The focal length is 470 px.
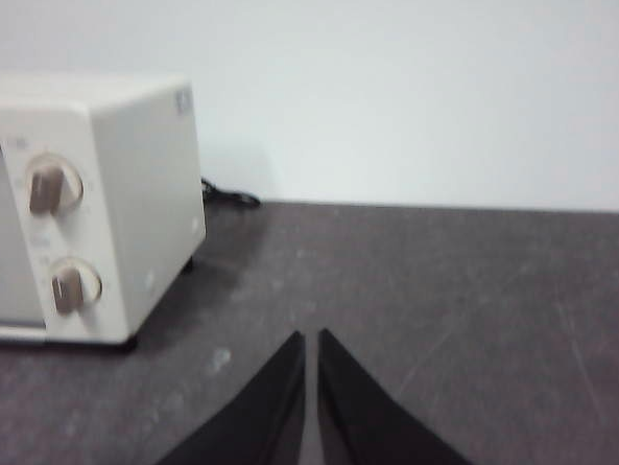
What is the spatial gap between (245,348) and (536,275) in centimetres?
33.2

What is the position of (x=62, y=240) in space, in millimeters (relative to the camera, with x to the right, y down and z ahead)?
(-169, 6, 322)

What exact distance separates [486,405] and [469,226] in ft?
1.160

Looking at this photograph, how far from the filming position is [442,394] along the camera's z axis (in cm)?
34.7

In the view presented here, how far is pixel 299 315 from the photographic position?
0.443 m

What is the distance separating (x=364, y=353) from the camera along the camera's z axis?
39.0 centimetres

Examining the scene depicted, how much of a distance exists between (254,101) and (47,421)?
1.596 feet

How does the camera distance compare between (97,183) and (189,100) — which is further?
(189,100)

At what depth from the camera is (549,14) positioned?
0.605m

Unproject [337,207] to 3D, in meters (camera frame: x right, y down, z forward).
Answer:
(0.043, -0.038, 0.713)

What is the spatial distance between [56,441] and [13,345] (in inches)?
5.05

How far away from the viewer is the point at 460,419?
0.326 metres

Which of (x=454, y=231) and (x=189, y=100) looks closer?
(x=189, y=100)

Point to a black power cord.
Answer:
[228,198]

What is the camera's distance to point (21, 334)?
0.363 m

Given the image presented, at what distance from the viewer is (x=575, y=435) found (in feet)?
1.030

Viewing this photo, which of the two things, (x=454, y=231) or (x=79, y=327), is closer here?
(x=79, y=327)

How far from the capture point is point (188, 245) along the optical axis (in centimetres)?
47.9
